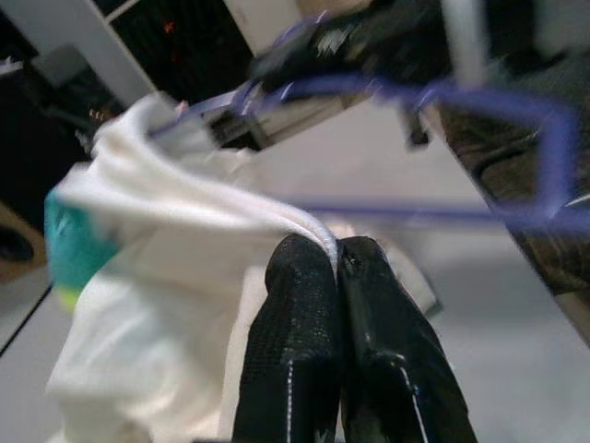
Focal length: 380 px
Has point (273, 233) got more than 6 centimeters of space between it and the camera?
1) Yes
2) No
1
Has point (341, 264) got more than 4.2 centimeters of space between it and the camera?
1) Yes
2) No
1
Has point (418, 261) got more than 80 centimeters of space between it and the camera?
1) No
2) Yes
1
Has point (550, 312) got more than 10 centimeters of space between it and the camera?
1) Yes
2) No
1
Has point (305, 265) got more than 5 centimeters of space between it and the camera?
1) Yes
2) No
1
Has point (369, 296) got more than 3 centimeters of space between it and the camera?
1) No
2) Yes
2
